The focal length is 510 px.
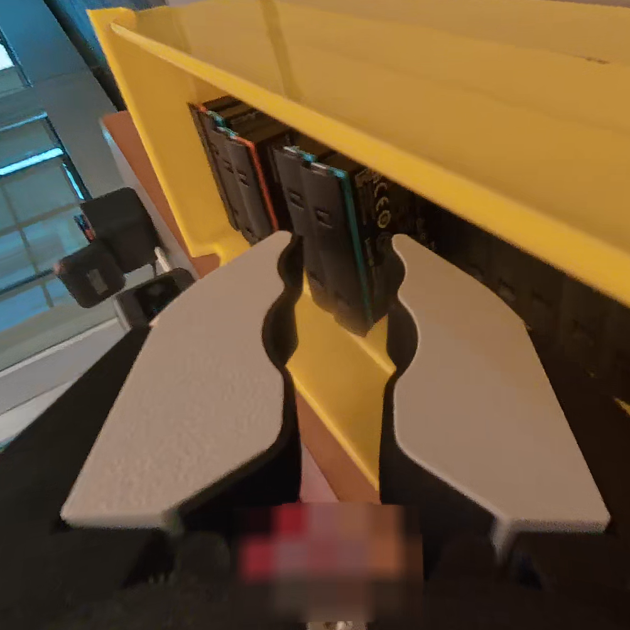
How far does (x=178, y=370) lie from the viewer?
0.086 metres

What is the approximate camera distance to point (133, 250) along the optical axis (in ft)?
1.584

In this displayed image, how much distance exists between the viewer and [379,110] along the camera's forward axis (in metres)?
0.066

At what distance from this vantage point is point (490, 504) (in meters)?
0.065

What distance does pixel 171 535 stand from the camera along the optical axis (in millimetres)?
65

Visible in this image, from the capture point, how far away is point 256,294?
10.2 centimetres

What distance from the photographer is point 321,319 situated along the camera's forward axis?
0.184 m

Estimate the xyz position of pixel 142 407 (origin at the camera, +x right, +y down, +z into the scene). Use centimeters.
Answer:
(-2.5, 1.3, 8.0)

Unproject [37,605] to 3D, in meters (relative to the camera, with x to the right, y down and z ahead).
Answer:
(-0.029, 0.030, 0.058)

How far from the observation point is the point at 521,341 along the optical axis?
9.0 centimetres

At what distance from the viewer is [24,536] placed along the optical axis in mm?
64

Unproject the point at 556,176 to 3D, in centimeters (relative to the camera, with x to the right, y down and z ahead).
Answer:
(2.3, -1.3, 4.6)
